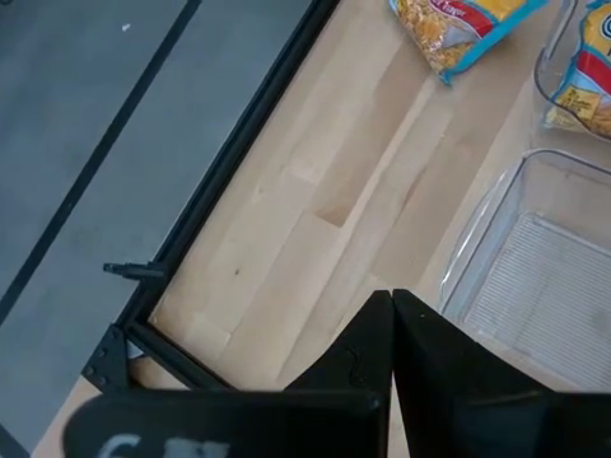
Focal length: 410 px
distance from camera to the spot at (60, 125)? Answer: around 179 cm
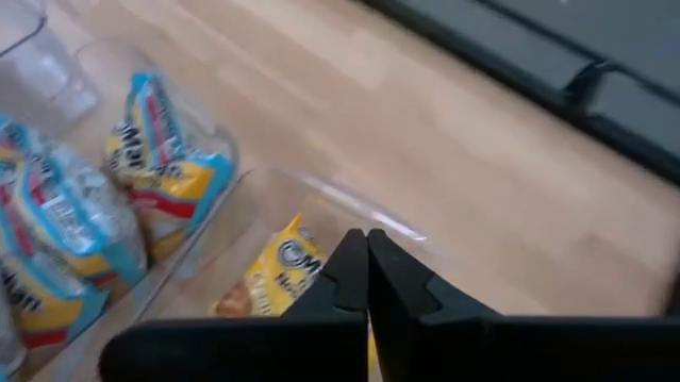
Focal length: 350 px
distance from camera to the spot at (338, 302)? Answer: around 6 cm
